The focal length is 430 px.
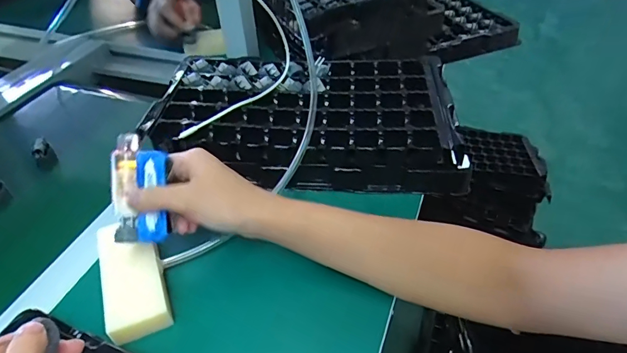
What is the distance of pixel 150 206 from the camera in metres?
0.36

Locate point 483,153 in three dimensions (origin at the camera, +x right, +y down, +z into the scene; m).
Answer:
(0.482, -0.064, 1.213)

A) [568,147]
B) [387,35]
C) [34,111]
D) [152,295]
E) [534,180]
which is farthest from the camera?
[568,147]

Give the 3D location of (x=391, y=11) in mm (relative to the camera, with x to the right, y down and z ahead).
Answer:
(115, -245, 632)

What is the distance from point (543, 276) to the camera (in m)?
0.34

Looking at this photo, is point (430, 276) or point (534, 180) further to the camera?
point (534, 180)

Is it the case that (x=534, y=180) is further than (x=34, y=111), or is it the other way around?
(x=534, y=180)

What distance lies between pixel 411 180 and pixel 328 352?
0.21m

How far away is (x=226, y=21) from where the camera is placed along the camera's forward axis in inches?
24.33

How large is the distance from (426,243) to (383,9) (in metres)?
0.39

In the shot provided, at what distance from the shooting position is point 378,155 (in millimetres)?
475

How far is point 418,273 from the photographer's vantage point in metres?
0.38

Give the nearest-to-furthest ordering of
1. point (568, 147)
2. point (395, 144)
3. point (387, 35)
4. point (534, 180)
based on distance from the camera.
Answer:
point (395, 144), point (387, 35), point (534, 180), point (568, 147)

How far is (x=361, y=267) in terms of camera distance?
1.283 ft

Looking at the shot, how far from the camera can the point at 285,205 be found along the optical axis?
37.9 cm

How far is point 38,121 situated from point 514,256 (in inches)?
29.03

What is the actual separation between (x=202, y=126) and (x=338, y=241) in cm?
21.8

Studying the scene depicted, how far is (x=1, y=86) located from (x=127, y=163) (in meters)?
0.63

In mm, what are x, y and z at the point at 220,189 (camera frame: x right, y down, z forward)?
(-79, 11, 364)

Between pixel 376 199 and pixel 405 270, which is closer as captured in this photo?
pixel 405 270

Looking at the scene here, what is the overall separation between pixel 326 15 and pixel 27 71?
23.68 inches

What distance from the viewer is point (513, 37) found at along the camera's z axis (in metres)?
0.72

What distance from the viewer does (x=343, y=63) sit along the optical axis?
59.9 cm
